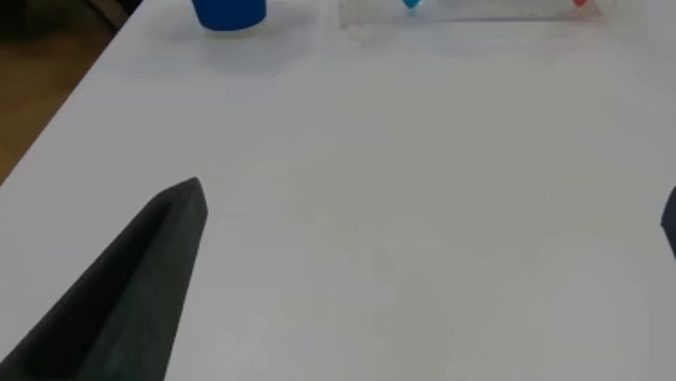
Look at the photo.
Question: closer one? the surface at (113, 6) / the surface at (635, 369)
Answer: The surface at (635, 369).

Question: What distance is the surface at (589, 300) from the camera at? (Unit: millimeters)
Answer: About 274 millimetres.

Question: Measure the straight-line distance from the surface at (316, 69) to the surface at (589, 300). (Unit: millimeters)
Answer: About 276 millimetres.

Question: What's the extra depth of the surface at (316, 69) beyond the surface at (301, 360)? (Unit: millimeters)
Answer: About 201 millimetres.

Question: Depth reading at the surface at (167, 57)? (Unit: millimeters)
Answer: About 492 millimetres.

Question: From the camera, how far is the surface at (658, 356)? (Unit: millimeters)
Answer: About 246 millimetres.

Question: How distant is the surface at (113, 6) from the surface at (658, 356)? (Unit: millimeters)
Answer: About 2590 millimetres.

